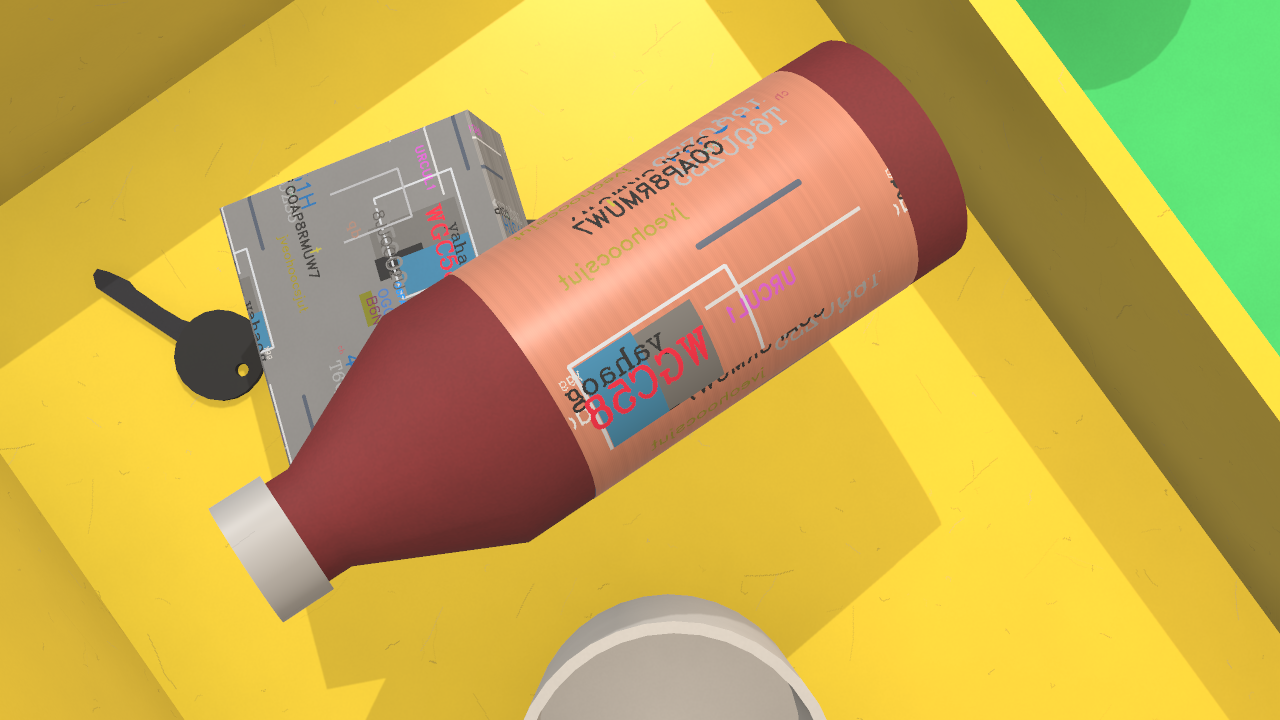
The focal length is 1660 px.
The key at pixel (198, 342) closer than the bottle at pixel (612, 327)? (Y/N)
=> N
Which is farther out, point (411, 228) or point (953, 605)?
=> Between point (411, 228) and point (953, 605), the greater distance from the camera belongs to point (953, 605).
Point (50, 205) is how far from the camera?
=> Relative to the camera, point (50, 205) sits at a depth of 0.505 m.
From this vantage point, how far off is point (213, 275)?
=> The distance between the lens and point (213, 275) is 0.504 m.
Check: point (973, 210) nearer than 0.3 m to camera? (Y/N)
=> N
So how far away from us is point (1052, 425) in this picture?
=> Along the camera's viewing axis, point (1052, 425) is 0.501 m out.
